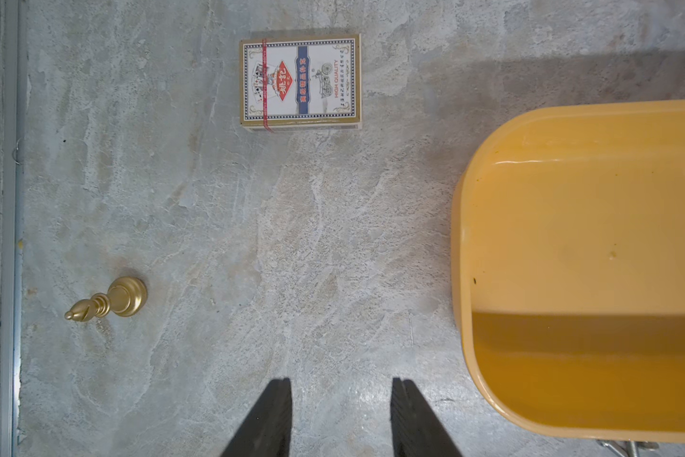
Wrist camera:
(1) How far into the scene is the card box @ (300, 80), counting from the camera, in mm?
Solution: 225
